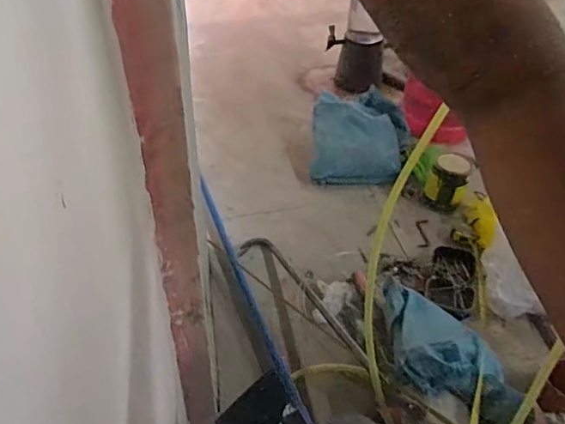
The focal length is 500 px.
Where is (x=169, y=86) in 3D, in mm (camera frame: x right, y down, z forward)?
(-96, -107, 416)

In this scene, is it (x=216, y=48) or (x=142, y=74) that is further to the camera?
(x=216, y=48)

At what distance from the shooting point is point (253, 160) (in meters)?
1.41

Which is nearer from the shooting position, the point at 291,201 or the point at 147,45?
the point at 147,45

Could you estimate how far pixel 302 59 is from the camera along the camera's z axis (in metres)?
1.79

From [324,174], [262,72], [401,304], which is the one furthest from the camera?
[262,72]

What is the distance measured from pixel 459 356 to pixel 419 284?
0.807ft

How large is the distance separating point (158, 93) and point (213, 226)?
0.84 m

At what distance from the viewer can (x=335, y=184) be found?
1.38 meters

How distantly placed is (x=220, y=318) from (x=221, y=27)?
1.51 meters

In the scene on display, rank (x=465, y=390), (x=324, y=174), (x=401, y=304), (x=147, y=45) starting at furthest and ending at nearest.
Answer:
1. (x=324, y=174)
2. (x=401, y=304)
3. (x=465, y=390)
4. (x=147, y=45)

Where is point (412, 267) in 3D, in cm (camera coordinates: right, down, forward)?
(30.3, 13.0, 119.2)

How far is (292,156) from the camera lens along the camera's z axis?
4.634 feet

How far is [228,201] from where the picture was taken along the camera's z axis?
1384 millimetres

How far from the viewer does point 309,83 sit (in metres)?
1.76

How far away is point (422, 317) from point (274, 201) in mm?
539

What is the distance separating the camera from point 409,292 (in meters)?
1.06

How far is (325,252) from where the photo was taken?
121.5 centimetres

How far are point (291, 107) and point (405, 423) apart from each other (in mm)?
1103

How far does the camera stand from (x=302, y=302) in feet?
3.44

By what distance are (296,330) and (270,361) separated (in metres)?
0.10

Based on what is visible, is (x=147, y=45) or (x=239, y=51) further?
(x=239, y=51)

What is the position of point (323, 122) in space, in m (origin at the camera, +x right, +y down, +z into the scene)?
(0.115, -0.255, 1.427)
